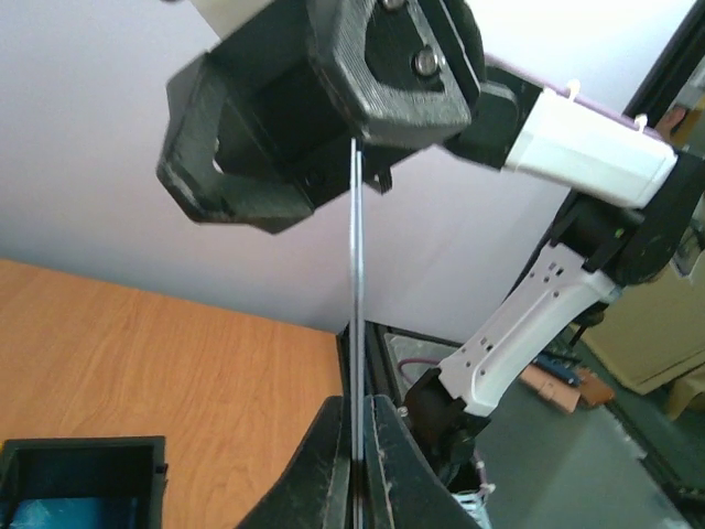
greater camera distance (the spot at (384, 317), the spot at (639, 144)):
the spot at (384, 317)
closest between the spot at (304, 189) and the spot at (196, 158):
the spot at (196, 158)
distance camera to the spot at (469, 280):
31.6 inches
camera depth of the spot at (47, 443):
13.7 inches
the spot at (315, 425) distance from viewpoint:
3.0 inches
